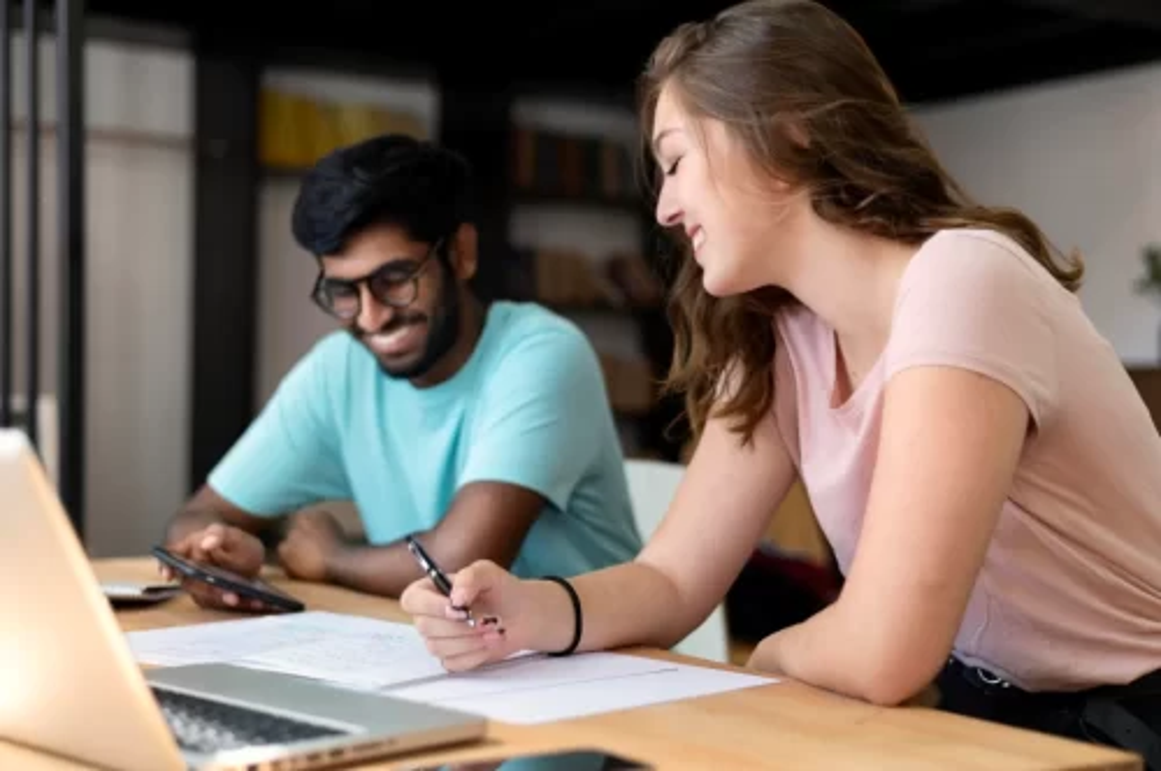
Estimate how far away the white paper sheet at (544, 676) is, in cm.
128.8
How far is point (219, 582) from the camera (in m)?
1.690
